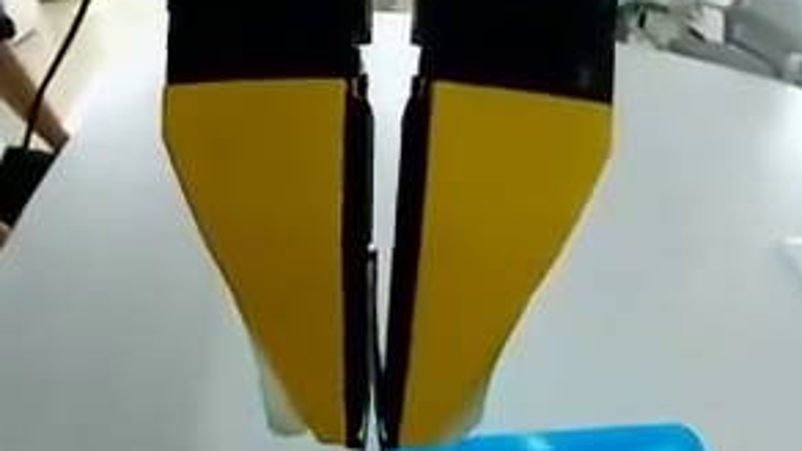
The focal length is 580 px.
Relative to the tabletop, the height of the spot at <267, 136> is 0.19 m.
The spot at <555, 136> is 0.19 m above the tabletop.
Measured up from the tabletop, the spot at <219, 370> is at 0.00 m.
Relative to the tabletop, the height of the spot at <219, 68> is 0.19 m.
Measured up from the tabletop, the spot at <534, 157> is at 0.19 m.
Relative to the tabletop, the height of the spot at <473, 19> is 0.20 m.
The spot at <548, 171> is 0.18 m above the tabletop.
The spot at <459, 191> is 0.18 m above the tabletop.
